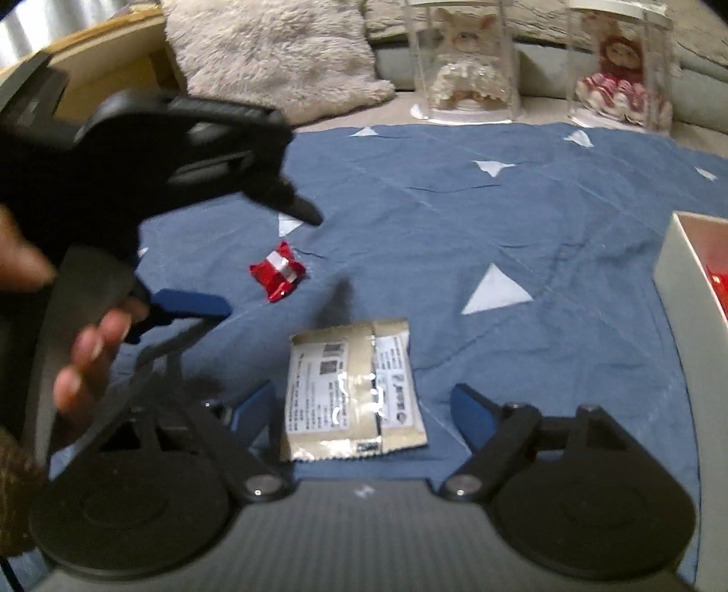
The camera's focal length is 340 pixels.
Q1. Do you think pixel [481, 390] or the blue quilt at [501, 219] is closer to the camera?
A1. pixel [481, 390]

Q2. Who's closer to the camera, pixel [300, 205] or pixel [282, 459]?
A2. pixel [282, 459]

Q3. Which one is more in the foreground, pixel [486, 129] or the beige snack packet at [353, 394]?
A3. beige snack packet at [353, 394]

